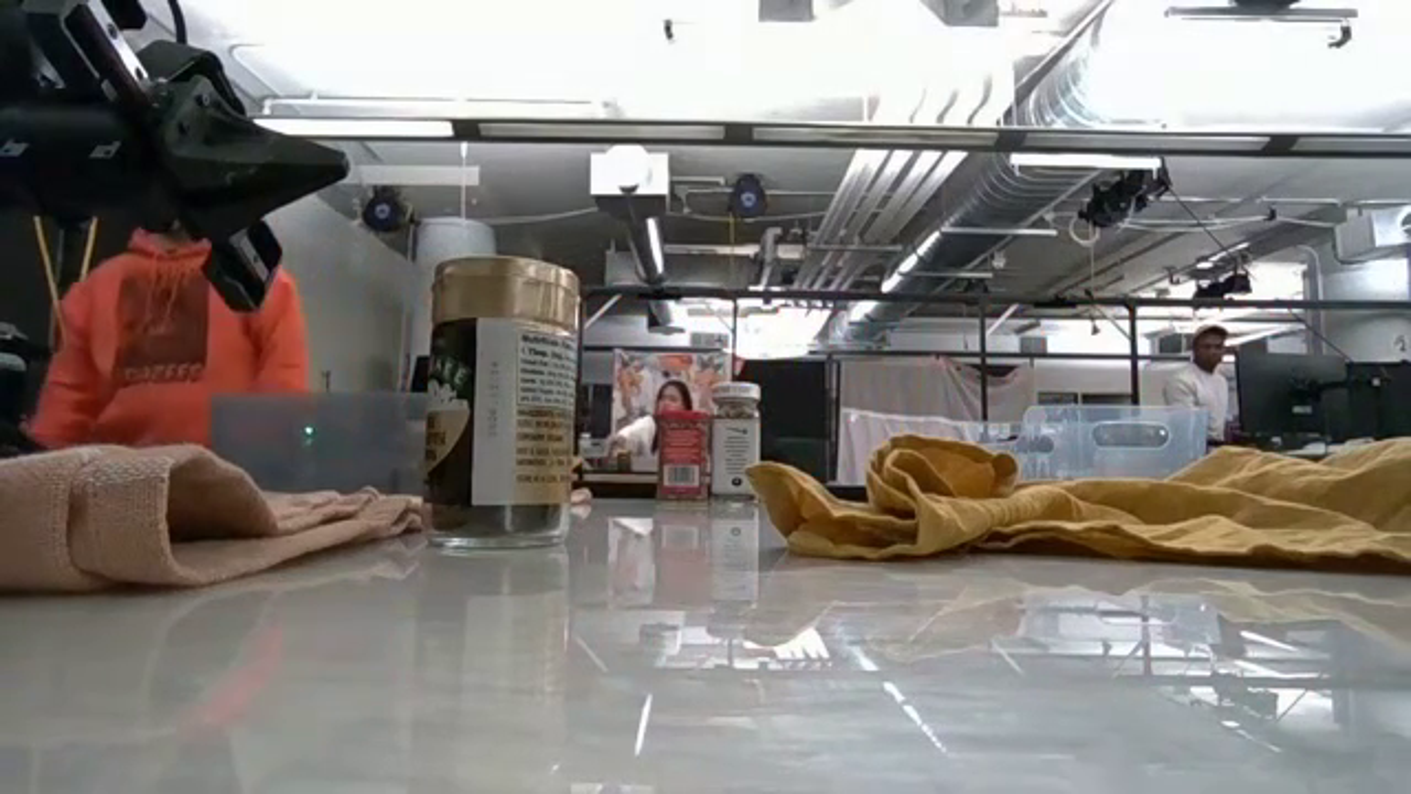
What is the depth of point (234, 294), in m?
0.418
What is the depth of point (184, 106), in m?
0.353
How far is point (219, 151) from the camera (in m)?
0.358
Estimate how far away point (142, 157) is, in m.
0.357
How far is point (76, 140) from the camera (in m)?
0.350
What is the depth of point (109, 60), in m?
0.331
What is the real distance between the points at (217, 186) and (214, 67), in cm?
8.8
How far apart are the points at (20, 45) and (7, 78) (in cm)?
1.9
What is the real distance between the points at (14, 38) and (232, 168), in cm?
13.5
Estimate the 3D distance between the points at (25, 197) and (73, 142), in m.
0.043
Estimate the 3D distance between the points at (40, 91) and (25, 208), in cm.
7.4
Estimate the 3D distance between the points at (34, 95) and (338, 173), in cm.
17.8
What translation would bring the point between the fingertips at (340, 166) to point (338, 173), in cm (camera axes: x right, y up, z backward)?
0.0, -0.4, 0.3
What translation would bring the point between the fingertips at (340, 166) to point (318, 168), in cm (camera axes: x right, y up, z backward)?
-0.7, -0.4, 0.9
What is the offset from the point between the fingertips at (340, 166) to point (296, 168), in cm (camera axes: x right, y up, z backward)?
-1.6, -0.5, 1.3
